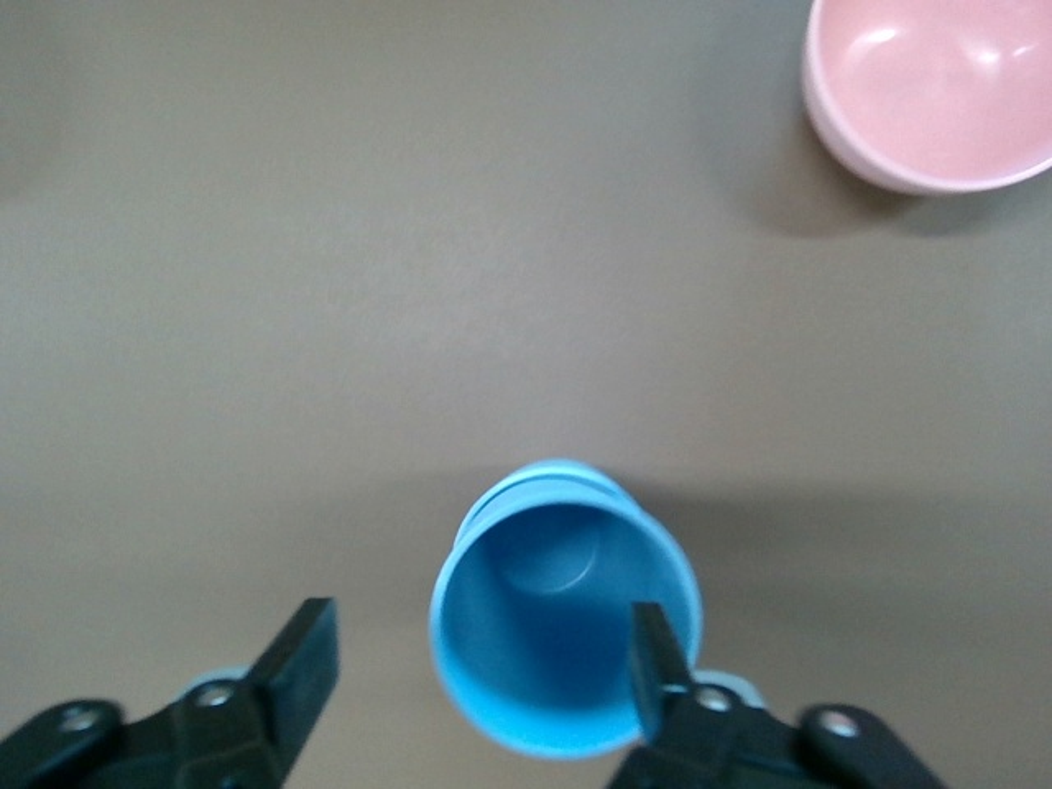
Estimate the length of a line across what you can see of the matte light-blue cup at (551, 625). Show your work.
Actual span: about 9.2 cm
Endpoints: (477, 725), (640, 508)
Span in the image = sqrt((640 - 477)^2 + (725 - 508)^2) = 271 px
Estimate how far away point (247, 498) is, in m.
0.355
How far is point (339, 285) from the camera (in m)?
0.349
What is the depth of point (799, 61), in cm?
33.1
